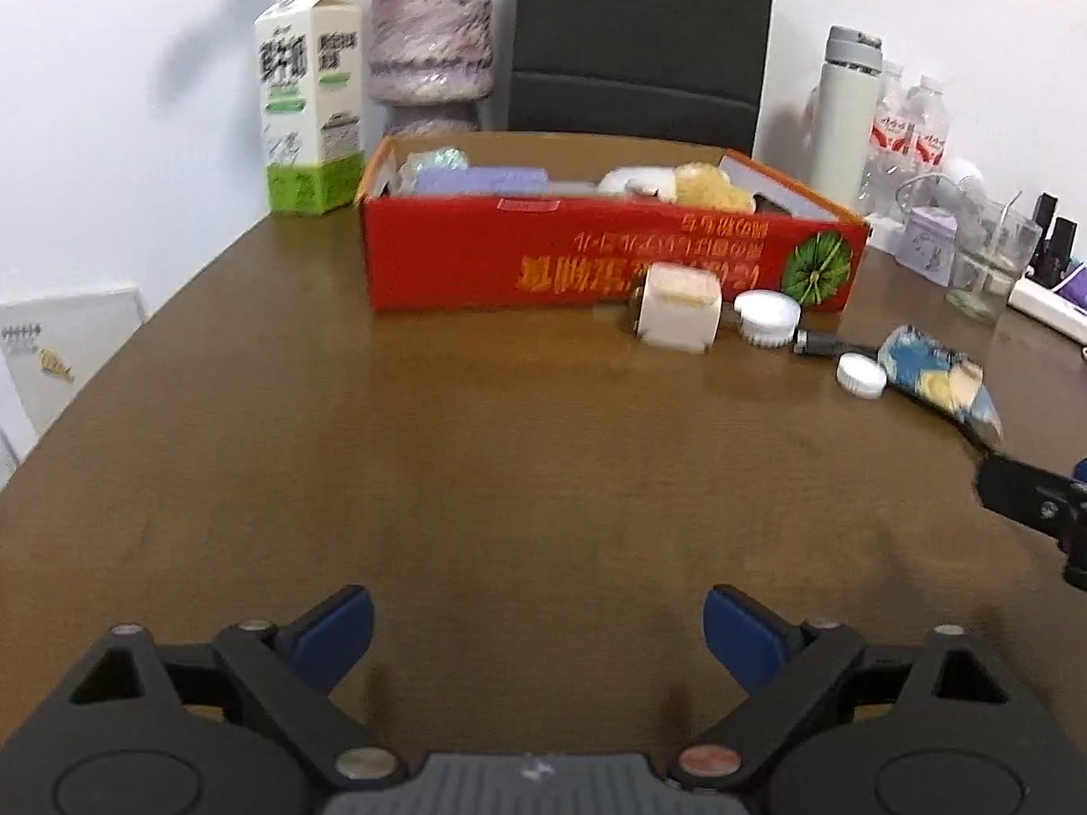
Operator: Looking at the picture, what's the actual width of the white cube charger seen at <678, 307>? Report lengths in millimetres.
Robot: That'd be about 43 mm.
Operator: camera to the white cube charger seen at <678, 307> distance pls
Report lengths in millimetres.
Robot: About 298 mm.
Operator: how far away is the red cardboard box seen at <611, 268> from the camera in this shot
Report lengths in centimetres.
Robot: 32.2 cm from the camera.
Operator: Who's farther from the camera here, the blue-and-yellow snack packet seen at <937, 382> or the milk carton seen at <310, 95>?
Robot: The milk carton is more distant.
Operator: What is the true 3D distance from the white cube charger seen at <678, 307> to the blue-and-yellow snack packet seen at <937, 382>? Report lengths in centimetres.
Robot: Straight line: 16.0 cm.
